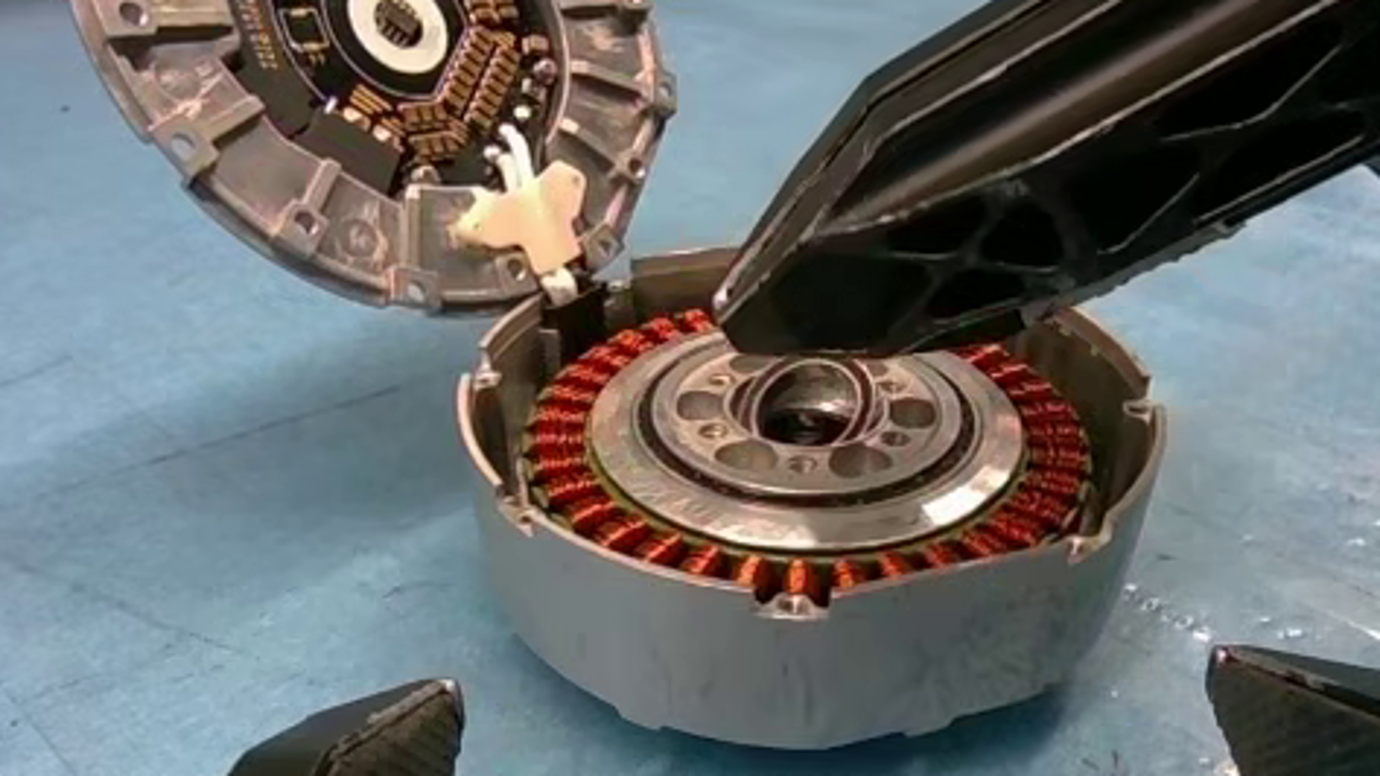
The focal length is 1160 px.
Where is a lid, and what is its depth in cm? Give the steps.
Pixel: (386, 51)
Edges: (100, 74), (669, 74)
Size in the image = 669 − 100 = 569 px
Physical size ≈ 8.5 cm
Distance from the camera = focal length × physical size ÷ size in the image = 1160 × 8.5 ÷ 569 = 17.3 cm
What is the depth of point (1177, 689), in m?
0.16
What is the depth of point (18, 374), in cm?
21.5
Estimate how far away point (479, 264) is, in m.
0.17
